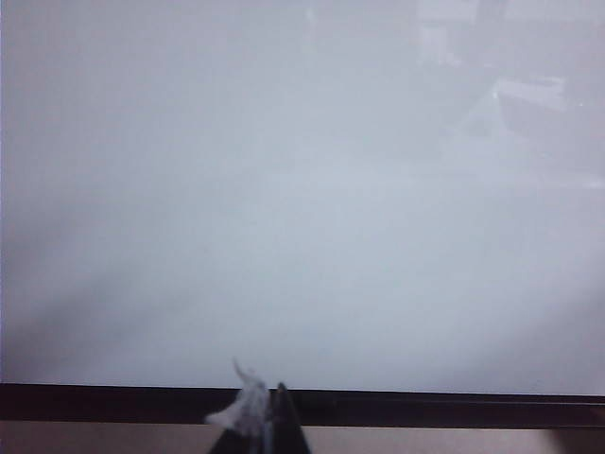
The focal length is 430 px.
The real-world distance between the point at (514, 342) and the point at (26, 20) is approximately 48.2 cm.
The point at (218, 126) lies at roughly 33.3 cm from the camera.
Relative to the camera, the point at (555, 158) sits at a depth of 32.2 cm.
